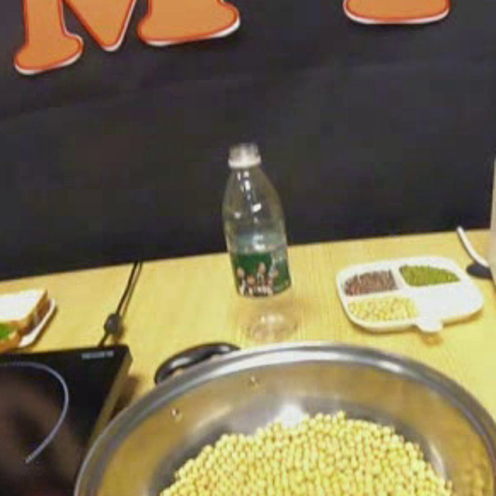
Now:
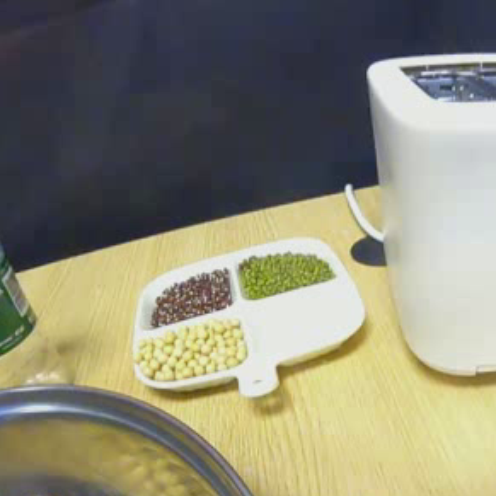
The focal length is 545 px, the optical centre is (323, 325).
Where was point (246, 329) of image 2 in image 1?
[413, 302]
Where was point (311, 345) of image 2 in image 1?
[456, 313]
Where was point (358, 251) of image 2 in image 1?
[471, 269]
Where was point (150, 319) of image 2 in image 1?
[346, 291]
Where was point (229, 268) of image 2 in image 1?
[391, 269]
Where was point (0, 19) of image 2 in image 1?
[226, 64]
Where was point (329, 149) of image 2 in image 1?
[442, 199]
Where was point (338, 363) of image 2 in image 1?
[469, 324]
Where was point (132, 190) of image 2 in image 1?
[304, 208]
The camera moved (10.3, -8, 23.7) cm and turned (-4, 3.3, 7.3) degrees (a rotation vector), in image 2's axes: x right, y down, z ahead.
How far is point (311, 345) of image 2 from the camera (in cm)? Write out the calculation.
Same point in image 1: (456, 313)
Lens distortion: small
Corrected for the turn = (456, 313) rotated by (4, -3.3, -7.3) degrees = (419, 261)
Shift in x = 419 - 311 = 108 px
Pixels from centre = 419 - 323 = 96 px
Depth = (focal length · move right - pixels from centre · move ahead) / shift = (545 · 10.3 - 96 · 23.7) / 108 = (5613.5 - 2275.2) / 108 = 3338.3 / 108 = 30.9 cm
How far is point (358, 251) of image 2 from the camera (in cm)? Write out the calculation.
Same point in image 1: (471, 269)
Lens distortion: too large to triangulate
Depth by eye ≈ 41.1 cm
